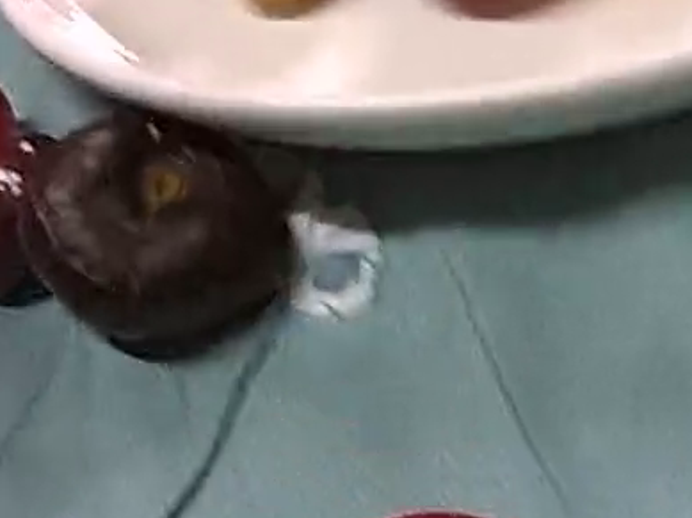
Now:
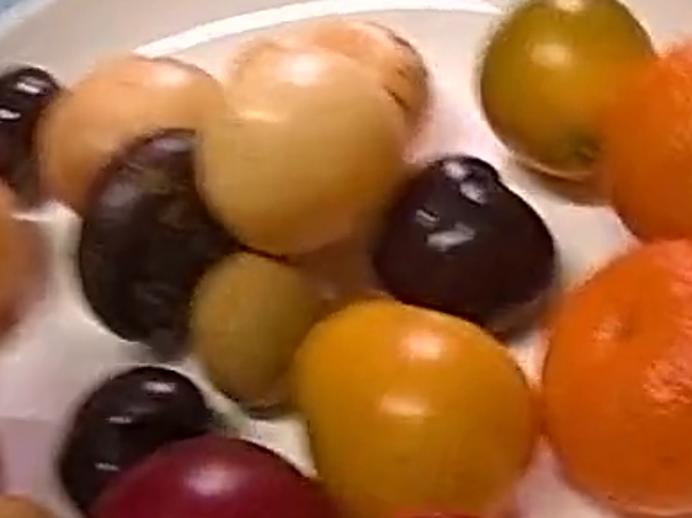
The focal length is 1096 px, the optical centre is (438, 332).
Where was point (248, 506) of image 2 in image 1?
out of view
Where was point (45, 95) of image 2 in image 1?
out of view
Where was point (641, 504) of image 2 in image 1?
out of view
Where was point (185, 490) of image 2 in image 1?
out of view
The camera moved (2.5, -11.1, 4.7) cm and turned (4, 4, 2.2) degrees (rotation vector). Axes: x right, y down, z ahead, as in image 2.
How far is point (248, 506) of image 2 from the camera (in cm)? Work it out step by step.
Match in image 1: out of view, so can't triangulate
Depth by eye ≈ 15.9 cm
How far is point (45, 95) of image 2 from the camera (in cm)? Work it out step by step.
Match in image 1: out of view, so can't triangulate
Depth by eye ≈ 25.0 cm
